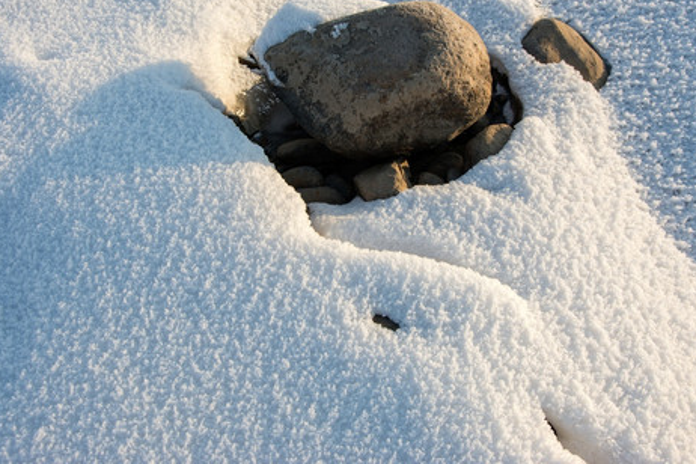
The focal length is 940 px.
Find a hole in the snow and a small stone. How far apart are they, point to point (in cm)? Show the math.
Hole in the snow: pixel (371, 174), depth ~ 144.7 cm
Small stone: pixel (565, 50), depth ~ 156.4 cm
Gap across the image ~ 38.9 cm
Depth gap = 156.4 - 144.7 = 11.7 cm
Straight-line distance = sqrt(gap across the image**2 + depth gap**2) = sqrt(38.9**2 + 11.7**2) = 40.6 cm
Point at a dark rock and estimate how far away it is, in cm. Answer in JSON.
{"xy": [386, 80], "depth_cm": 142.1}
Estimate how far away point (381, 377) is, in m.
1.194
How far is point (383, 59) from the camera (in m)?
1.424
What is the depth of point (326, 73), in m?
1.442
